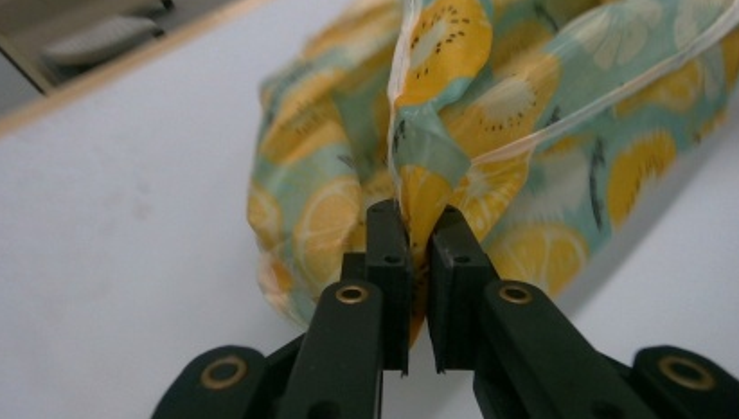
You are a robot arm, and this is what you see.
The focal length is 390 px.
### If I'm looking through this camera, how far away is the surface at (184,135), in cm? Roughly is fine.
29

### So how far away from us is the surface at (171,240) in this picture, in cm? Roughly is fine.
23

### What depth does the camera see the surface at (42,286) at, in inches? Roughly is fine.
9

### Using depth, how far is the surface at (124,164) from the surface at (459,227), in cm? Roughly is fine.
28

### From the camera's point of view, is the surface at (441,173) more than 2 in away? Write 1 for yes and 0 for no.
1

